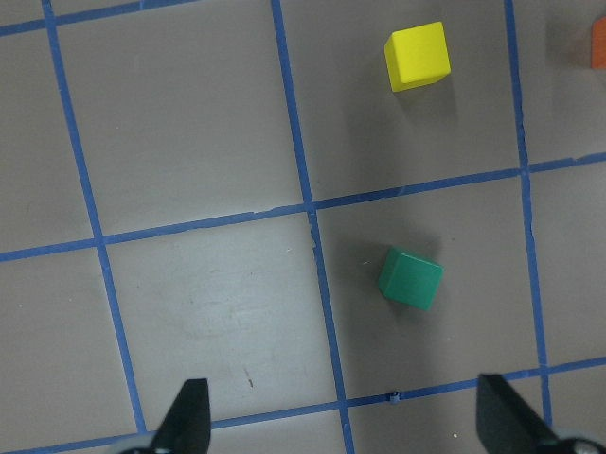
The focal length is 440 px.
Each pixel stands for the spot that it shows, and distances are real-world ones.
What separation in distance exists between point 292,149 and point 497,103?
22.8cm

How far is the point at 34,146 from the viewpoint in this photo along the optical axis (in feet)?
1.560

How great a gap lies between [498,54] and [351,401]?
0.422 metres

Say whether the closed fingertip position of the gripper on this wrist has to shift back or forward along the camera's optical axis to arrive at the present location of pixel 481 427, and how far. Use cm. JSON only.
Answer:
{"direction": "back", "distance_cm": 1.9}

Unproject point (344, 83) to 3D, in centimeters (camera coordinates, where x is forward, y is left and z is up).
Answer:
(47.1, -4.1, 15.6)

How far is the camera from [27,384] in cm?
51.0

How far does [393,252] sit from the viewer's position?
1.552 ft

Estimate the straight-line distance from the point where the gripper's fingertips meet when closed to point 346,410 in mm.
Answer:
393

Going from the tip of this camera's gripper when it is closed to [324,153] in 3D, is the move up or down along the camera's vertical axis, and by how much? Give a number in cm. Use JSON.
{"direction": "up", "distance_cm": 14.0}

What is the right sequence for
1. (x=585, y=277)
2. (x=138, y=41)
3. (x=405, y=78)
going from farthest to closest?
1. (x=585, y=277)
2. (x=138, y=41)
3. (x=405, y=78)

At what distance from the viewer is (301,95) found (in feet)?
1.548

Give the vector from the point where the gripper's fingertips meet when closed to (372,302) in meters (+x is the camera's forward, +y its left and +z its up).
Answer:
(0.342, -0.064, -0.027)

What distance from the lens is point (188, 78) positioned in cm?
46.8

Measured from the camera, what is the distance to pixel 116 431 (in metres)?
0.519

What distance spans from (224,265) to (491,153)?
321 millimetres

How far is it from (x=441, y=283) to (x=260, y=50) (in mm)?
324

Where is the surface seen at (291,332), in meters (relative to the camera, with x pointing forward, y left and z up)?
(0.506, 0.017, -0.120)

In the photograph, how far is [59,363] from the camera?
50.7 cm

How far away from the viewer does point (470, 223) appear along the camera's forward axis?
492mm

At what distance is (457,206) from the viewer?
0.489 meters

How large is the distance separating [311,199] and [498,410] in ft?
1.220

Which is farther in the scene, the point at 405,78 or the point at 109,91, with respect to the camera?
the point at 109,91

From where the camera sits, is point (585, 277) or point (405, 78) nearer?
point (405, 78)

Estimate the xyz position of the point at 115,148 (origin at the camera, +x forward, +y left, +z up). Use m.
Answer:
(0.477, 0.206, 0.088)

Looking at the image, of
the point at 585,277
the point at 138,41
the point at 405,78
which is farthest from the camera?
the point at 585,277

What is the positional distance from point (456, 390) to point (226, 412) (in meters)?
0.272
